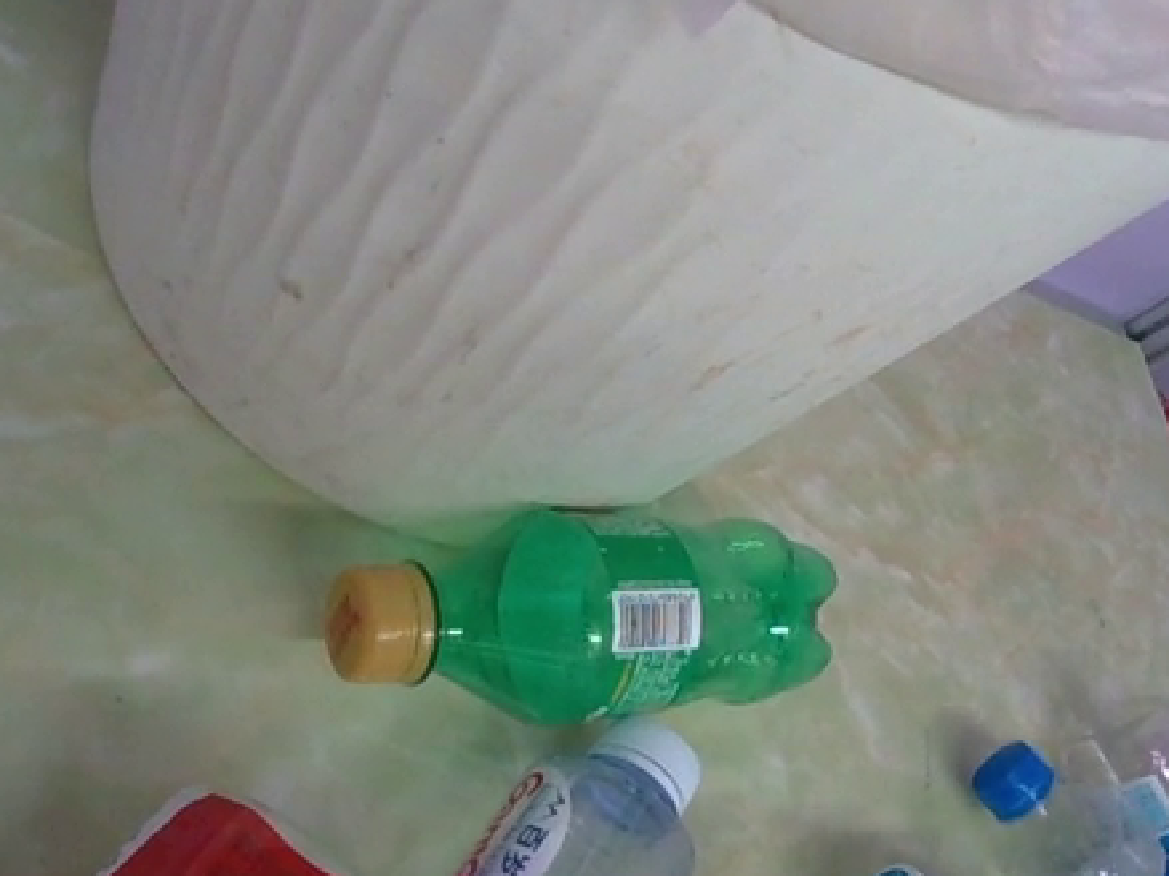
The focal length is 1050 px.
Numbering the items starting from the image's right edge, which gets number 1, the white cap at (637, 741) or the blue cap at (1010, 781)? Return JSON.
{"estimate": "the blue cap"}
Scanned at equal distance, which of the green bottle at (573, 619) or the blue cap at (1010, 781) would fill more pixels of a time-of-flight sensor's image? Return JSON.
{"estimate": "the green bottle"}
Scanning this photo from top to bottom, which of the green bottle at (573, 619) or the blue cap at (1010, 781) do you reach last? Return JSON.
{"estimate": "the blue cap"}
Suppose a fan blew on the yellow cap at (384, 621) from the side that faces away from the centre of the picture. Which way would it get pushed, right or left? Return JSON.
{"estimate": "right"}
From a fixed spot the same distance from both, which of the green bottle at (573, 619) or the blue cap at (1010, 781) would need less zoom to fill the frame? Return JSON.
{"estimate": "the green bottle"}
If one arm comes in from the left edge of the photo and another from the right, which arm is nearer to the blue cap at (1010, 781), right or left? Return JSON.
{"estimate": "right"}
